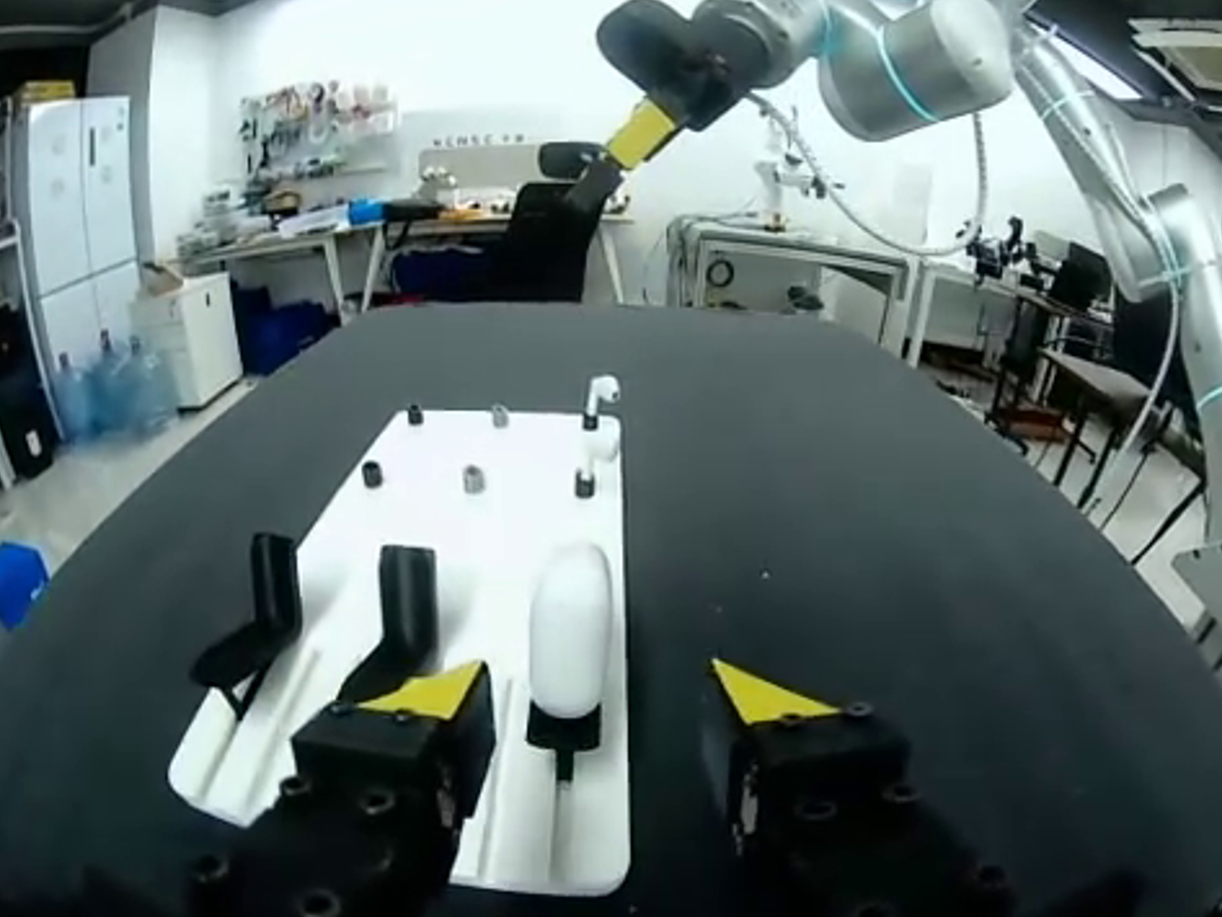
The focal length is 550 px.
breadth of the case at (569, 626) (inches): 0.9
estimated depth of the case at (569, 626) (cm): 14.2
